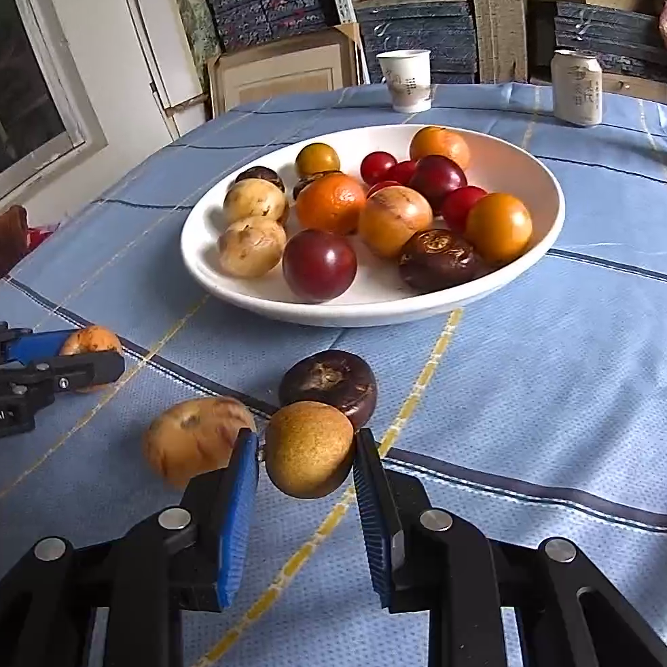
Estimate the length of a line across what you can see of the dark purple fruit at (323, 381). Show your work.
Physical span ≈ 4.1 cm
Opposite edges: (286, 371), (377, 396)
Span in the image = √((377 − 286)² + (396 − 371)²) = 94 px
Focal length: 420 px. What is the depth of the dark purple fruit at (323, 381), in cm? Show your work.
Distance = focal length × physical span ÷ span in the image = 420 × 4.1 ÷ 94 = 18.3 cm
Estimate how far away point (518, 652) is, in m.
0.092
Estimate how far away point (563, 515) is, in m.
0.123
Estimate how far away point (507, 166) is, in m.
0.271
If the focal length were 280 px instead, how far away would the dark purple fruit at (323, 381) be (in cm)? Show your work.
Distance = focal length × physical span ÷ span in the image = 280 × 4.1 ÷ 94 = 12.2 cm
